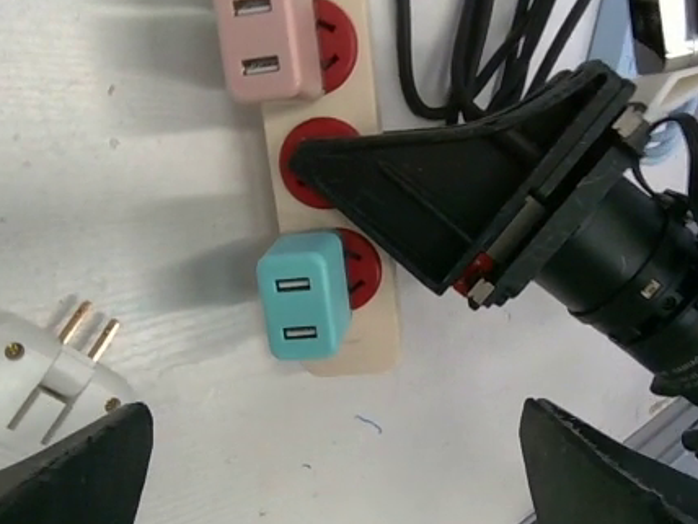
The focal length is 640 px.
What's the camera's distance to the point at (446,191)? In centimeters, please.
Maybe 24.5 cm.
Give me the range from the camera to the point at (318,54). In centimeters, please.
24.4 cm.
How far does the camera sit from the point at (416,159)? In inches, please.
Looks like 9.7 in.
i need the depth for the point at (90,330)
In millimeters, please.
239 mm.
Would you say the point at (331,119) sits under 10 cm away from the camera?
No.
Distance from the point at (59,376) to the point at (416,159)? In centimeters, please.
It comes to 15.0 cm.
